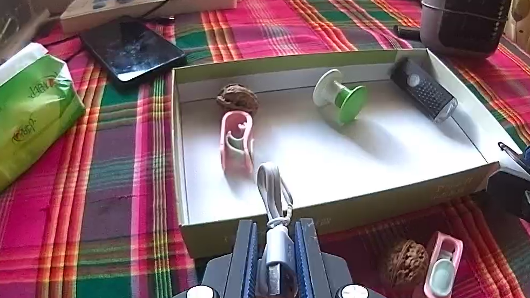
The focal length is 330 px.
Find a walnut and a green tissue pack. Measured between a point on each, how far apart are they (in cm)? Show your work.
Walnut: at (234, 97), depth ≈ 24.3 cm
Green tissue pack: at (6, 122), depth ≈ 20.0 cm
Offset across the image ≈ 18.3 cm
Depth offset = 24.3 - 20.0 = 4.3 cm
Total distance = sqrt(offset across the image^2 + depth offset^2) = sqrt(18.3^2 + 4.3^2) = 18.8 cm
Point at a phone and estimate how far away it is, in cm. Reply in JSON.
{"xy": [129, 49], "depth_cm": 32.5}
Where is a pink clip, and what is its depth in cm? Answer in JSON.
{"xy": [237, 124], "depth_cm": 24.1}
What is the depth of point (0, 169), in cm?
18.9
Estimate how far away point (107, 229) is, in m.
0.189
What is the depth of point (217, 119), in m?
0.260
